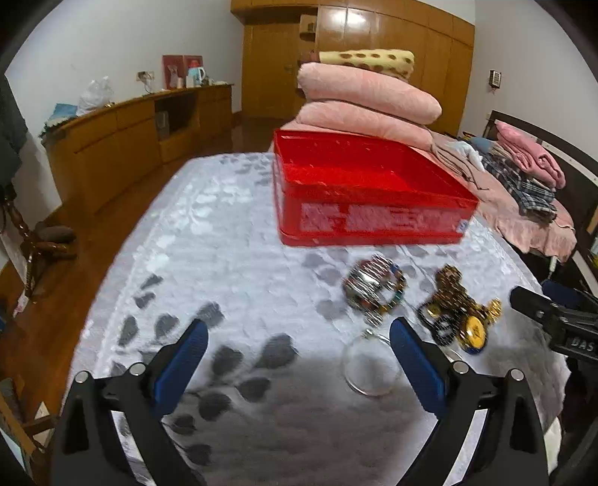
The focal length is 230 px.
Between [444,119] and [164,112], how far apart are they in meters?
3.470

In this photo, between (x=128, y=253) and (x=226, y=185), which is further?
(x=226, y=185)

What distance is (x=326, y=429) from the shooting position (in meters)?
0.100

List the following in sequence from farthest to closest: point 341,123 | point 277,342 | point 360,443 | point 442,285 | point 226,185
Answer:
point 341,123 → point 226,185 → point 442,285 → point 277,342 → point 360,443

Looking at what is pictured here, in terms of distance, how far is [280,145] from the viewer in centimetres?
36.6

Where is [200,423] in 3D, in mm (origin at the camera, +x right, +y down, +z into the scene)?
(-57, 103, 94)

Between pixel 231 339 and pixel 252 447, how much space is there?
75mm

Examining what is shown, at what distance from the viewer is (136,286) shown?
16.6cm

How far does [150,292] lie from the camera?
0.164 meters

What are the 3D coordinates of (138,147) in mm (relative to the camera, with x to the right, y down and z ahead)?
(-1129, -692, 1242)

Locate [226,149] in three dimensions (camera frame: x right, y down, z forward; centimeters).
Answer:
(-67.9, -87.8, 196.7)

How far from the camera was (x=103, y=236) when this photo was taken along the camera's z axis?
3.082 ft

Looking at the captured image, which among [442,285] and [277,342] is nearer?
[277,342]

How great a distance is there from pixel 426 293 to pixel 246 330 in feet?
0.530

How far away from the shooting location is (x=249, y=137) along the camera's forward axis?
2364 mm

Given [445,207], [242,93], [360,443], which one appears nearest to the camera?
[360,443]

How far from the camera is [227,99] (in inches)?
89.05

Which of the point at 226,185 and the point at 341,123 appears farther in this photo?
the point at 341,123

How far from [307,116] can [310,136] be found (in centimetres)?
66.0

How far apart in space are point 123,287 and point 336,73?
1.014 m

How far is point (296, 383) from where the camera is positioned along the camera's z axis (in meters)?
0.123

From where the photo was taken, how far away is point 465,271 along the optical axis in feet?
0.709

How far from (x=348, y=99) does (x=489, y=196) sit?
72.6 centimetres
